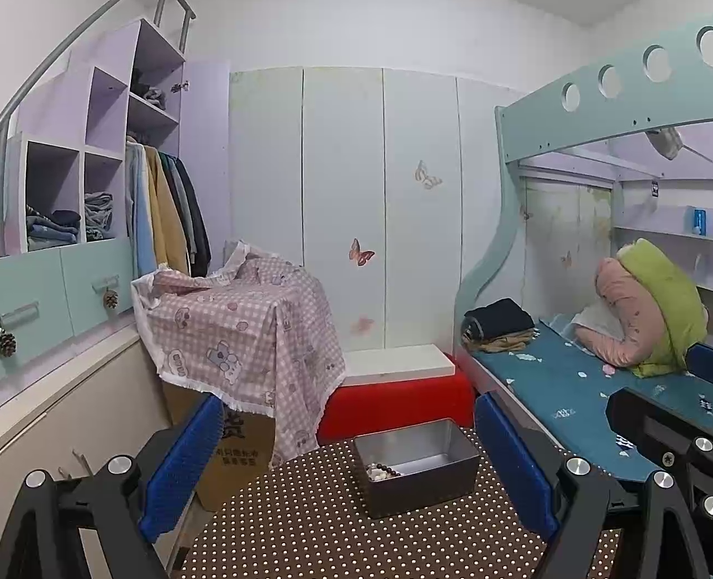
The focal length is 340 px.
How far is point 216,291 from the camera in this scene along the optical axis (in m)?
1.13

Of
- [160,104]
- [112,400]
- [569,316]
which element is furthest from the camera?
[569,316]

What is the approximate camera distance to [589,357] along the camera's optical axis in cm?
135.0

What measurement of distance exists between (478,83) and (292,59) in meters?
1.00

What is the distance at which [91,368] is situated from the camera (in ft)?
2.09

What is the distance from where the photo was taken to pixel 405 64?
1.51m

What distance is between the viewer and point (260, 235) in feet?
5.30

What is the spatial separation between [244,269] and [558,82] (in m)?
1.59

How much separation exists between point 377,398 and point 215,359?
763 mm

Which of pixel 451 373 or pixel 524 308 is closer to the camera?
pixel 451 373

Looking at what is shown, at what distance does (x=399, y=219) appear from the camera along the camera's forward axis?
1672 mm

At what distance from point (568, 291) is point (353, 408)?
145.7cm

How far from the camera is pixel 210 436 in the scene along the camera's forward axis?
10.0cm

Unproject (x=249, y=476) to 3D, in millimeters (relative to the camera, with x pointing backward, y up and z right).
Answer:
(-1034, -653, -376)

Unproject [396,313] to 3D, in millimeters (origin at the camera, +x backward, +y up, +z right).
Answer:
(-1761, -122, 205)

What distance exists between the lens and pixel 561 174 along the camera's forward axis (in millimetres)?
1665

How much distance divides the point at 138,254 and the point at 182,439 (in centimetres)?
116.0

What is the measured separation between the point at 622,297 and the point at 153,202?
2.00 meters

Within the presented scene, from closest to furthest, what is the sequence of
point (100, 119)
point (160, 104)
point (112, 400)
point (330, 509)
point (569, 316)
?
point (330, 509)
point (112, 400)
point (100, 119)
point (160, 104)
point (569, 316)

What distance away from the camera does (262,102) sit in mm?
1488

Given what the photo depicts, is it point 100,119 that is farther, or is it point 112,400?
point 100,119

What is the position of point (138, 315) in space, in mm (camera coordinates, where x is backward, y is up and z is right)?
(-882, -74, -655)

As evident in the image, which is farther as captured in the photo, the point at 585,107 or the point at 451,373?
the point at 451,373
